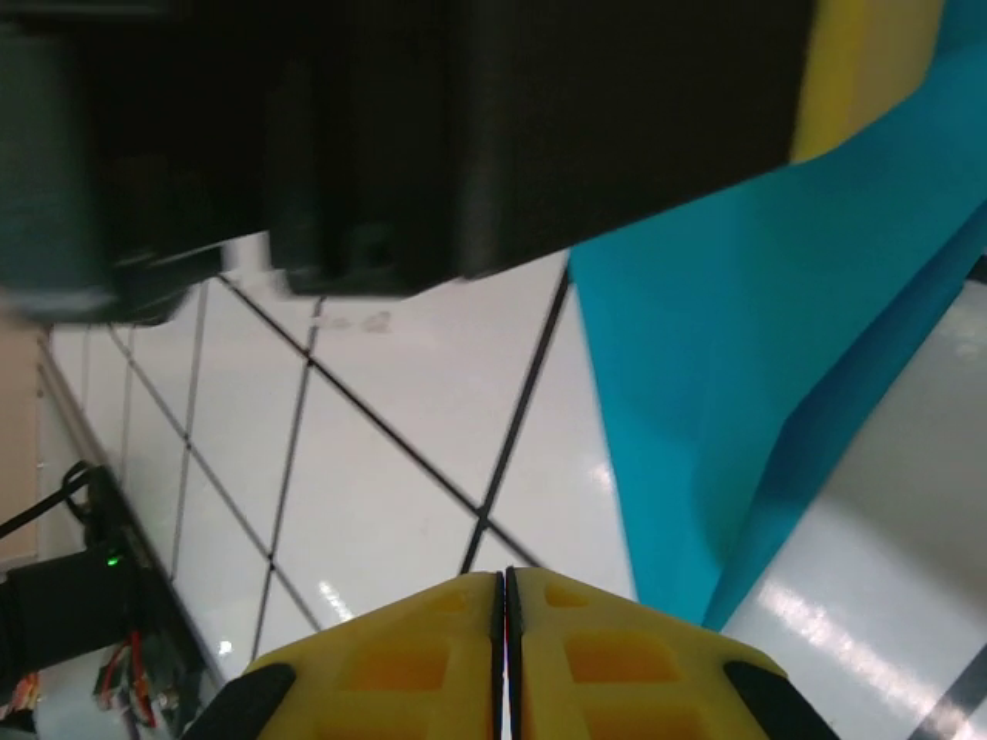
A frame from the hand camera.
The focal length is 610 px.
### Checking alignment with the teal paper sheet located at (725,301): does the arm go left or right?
right

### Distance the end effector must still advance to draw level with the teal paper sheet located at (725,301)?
1.7 in

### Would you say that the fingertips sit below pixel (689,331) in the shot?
yes

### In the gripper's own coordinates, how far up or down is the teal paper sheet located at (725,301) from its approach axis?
up: 1.3 in

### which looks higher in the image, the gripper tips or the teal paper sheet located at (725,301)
the teal paper sheet located at (725,301)

